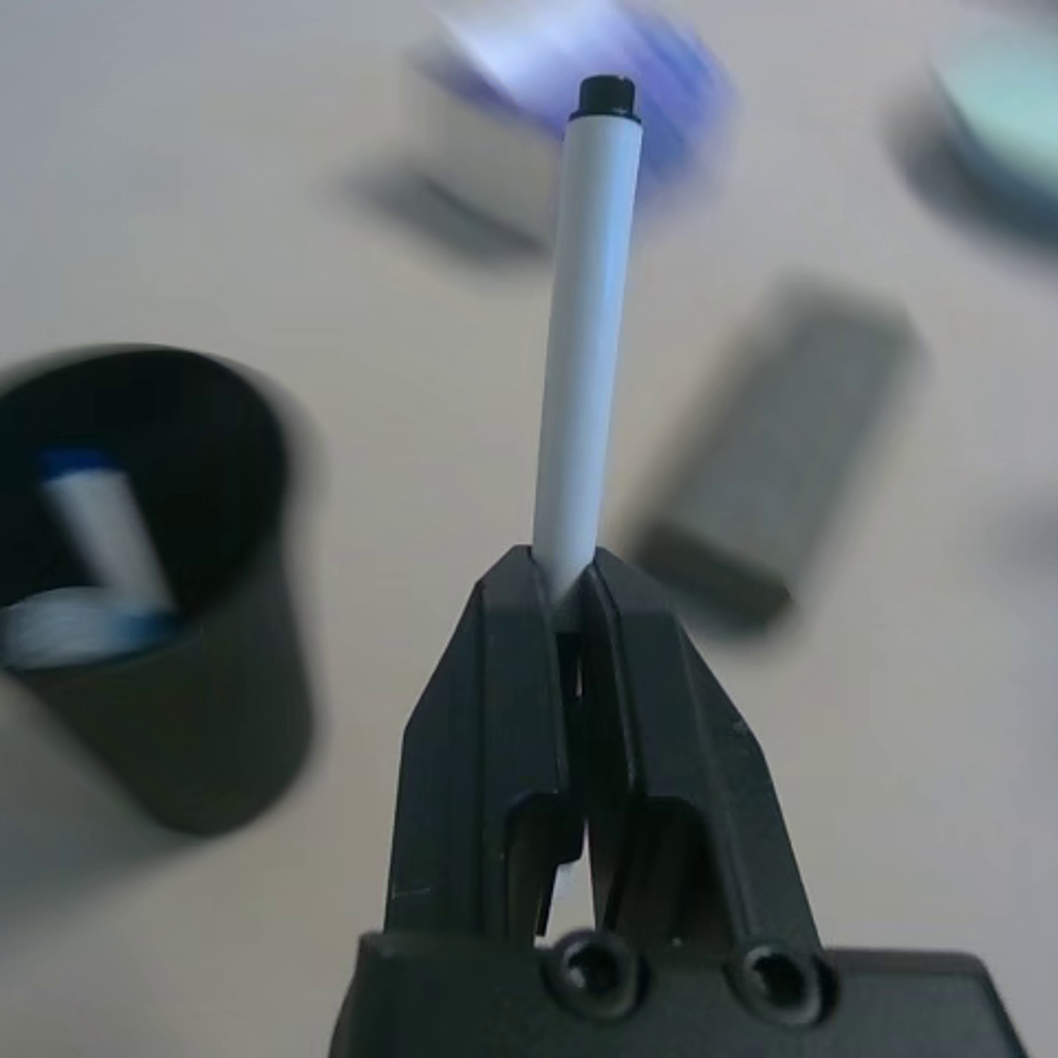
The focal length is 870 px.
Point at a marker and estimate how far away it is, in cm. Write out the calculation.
Pixel: (576, 329)
Endpoints: (553, 595), (609, 76)
Size in the image = √((609 − 553)² + (595 − 76)²) = 522 px
True size ≈ 6.7 cm
Depth = focal length × true size ÷ size in the image = 870 × 6.7 ÷ 522 = 11.2 cm
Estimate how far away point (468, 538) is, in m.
0.333
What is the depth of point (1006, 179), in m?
0.501
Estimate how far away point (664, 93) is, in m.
0.427
